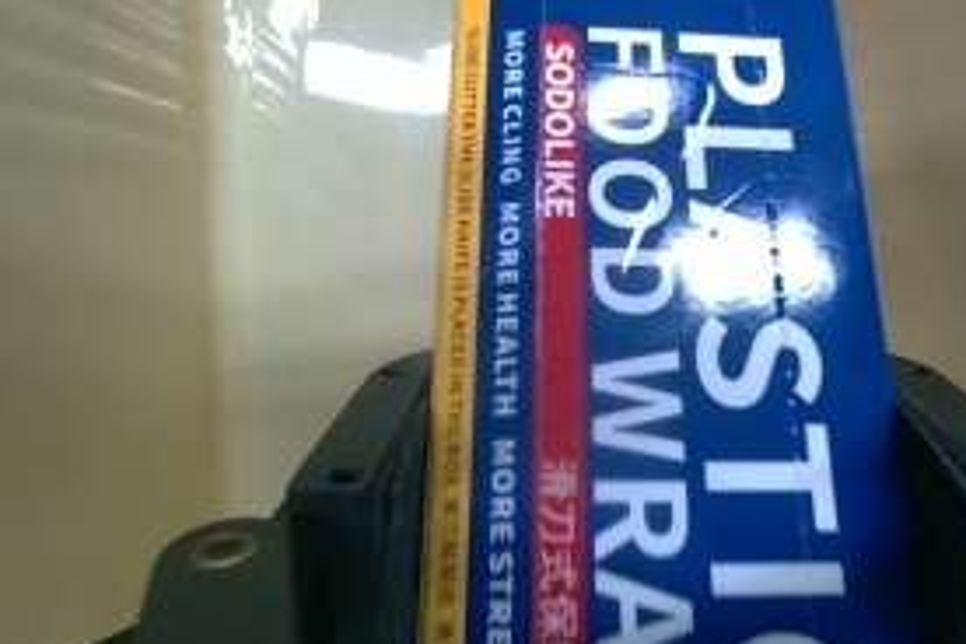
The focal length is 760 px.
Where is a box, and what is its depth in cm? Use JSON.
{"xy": [670, 582], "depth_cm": 7.8}
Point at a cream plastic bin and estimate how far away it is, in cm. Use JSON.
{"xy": [138, 113], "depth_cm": 16.2}
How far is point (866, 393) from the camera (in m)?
0.085
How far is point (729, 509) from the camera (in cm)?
8.0
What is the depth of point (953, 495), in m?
0.075
